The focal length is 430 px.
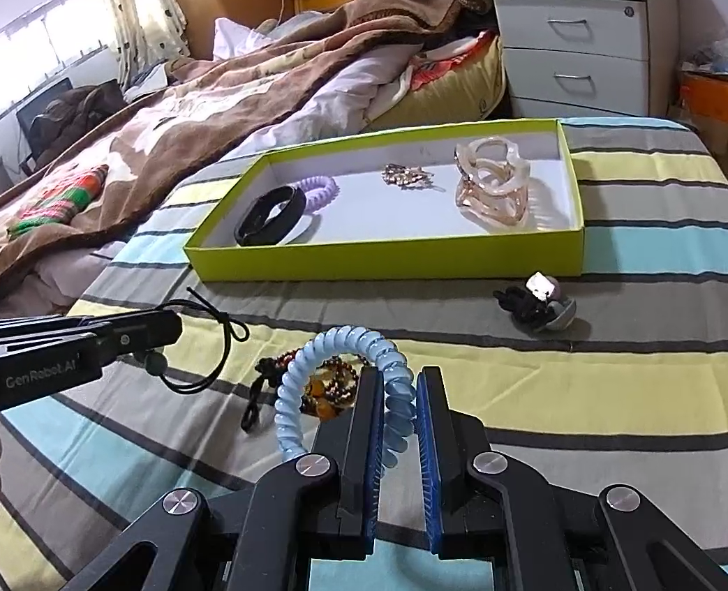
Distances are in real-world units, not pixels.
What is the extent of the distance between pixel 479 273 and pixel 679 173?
0.632 feet

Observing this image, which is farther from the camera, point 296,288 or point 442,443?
point 296,288

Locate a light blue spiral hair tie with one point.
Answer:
(327, 350)

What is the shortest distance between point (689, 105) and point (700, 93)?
0.158ft

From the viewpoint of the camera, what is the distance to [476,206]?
263mm

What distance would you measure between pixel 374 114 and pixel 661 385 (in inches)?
31.77

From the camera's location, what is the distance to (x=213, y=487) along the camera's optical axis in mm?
193

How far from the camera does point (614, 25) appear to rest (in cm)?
65.9

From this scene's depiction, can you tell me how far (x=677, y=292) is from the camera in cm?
18.9

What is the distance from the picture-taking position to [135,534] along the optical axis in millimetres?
57

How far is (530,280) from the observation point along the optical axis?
213 mm

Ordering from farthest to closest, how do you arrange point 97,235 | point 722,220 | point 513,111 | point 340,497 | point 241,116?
point 513,111, point 241,116, point 97,235, point 722,220, point 340,497

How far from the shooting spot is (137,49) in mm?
2126

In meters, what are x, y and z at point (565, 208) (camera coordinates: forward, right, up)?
(0.266, 0.136, 0.059)

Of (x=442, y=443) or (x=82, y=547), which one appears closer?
(x=442, y=443)

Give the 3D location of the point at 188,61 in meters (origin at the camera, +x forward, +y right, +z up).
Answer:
(2.087, -1.049, 1.341)

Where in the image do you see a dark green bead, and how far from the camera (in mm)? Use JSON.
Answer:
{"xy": [156, 363], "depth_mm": 207}

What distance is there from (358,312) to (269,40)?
67.41 inches

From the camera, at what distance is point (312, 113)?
28.47 inches

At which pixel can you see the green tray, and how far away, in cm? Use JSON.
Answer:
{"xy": [385, 262], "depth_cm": 25.3}
